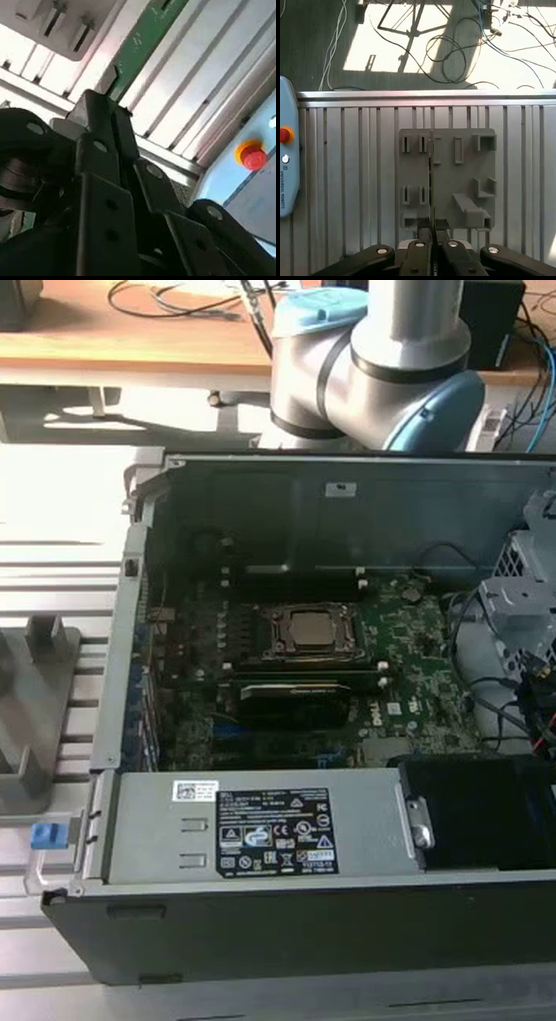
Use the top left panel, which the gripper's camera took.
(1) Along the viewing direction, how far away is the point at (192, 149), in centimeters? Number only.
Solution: 58.7
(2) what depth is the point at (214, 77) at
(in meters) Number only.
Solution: 0.537
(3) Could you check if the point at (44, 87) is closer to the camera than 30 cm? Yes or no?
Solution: no
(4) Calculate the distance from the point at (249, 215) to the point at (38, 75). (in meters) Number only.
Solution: 0.345
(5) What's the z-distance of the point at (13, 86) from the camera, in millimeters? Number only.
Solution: 505
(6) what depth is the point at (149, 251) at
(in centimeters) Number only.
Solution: 10.7
